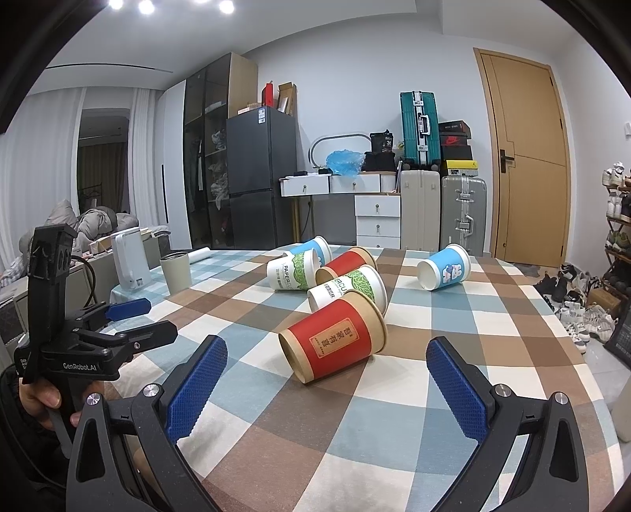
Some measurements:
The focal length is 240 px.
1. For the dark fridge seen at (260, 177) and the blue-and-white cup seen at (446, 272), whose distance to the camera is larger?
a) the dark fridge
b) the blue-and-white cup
a
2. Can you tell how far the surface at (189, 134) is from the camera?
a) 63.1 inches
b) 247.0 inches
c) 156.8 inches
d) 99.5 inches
d
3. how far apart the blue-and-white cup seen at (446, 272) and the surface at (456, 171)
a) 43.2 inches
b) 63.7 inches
b
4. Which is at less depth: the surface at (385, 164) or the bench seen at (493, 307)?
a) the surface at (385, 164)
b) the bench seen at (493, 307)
b
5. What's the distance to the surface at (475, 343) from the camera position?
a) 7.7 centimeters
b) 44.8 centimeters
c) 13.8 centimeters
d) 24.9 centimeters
d
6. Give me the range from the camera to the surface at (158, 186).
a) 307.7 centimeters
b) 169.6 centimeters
a
